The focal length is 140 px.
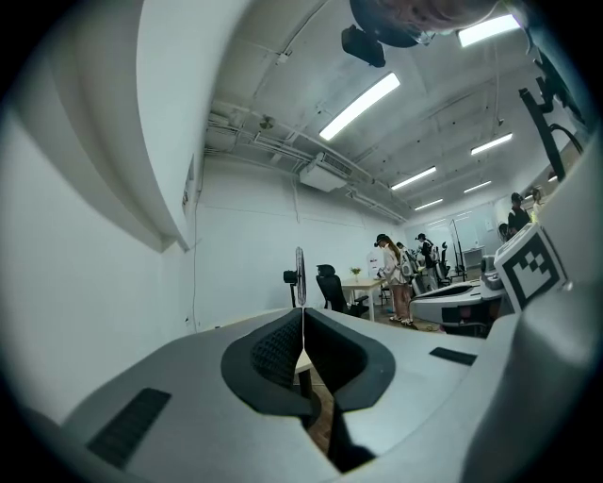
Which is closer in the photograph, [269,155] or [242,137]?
[242,137]

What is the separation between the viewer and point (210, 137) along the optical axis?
1.63 m

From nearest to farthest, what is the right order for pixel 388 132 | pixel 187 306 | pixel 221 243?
pixel 187 306
pixel 221 243
pixel 388 132

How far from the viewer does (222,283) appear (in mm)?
1785

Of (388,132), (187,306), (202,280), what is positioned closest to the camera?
(187,306)

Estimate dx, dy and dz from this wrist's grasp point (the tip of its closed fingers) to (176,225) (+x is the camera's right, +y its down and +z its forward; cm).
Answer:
(-86.7, -13.7, 69.0)

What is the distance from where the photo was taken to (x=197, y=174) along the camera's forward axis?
5.242 ft

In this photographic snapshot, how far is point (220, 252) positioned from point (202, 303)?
29.06 inches

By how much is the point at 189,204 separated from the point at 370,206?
455.4 centimetres

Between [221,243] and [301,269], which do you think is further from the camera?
[221,243]

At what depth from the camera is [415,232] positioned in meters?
5.47

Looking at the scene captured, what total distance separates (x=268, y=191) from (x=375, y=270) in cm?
354.4

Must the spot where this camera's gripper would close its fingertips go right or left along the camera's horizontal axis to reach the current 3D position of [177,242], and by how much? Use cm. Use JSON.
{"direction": "left", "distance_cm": 112.3}

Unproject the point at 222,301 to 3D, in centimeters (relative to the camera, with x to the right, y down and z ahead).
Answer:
(-107.2, 87.3, 172.1)

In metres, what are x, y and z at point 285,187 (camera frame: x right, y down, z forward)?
(-0.309, -1.057, 2.851)

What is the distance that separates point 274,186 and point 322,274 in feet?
6.20

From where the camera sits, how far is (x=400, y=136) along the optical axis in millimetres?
2372

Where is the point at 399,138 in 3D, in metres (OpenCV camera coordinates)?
(2.211, -2.251, 2.429)

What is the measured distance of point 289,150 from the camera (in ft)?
7.63

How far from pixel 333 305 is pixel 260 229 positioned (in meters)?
1.64

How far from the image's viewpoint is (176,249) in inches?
40.44

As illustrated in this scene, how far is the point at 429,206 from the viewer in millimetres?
5007

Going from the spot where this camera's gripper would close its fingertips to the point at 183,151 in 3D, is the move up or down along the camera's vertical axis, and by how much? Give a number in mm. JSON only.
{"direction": "up", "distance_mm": 634}

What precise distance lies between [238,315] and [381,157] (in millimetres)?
4505

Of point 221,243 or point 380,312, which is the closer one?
point 221,243

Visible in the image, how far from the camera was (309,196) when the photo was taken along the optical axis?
3197 millimetres

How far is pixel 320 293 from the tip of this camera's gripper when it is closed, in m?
2.87
